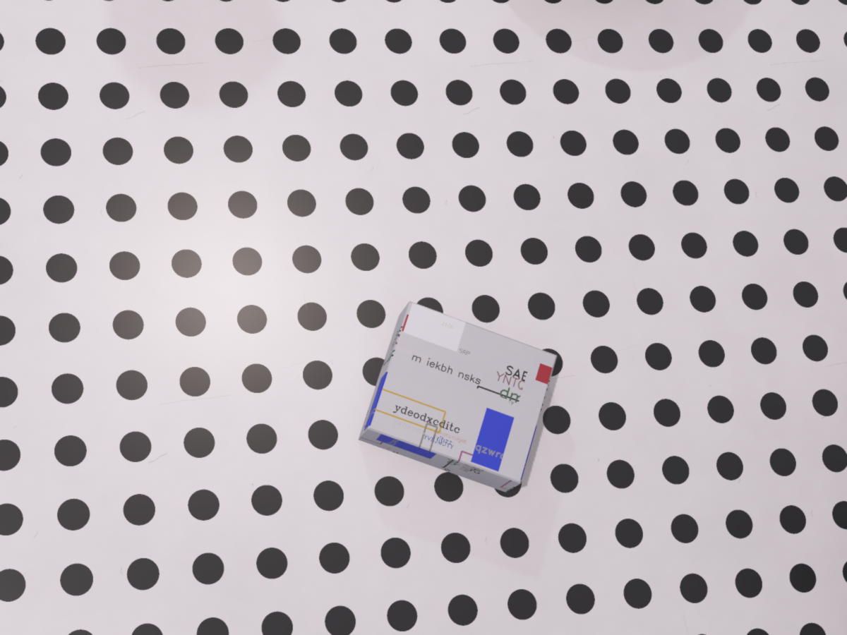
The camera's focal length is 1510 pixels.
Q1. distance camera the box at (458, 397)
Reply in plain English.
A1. The camera is 775 mm from the box at (458, 397).

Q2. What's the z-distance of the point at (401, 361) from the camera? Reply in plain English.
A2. Around 773 mm.

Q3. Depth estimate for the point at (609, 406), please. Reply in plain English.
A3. Approximately 823 mm.

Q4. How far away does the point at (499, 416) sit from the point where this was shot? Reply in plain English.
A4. The camera is 777 mm from the point at (499, 416).

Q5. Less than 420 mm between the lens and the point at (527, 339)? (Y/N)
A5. N.

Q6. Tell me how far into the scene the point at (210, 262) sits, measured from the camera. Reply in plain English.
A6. Approximately 796 mm.

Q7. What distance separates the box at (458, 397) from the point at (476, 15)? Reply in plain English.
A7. About 236 mm, straight-line.

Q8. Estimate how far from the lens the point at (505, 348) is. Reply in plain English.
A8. I'd estimate 788 mm.

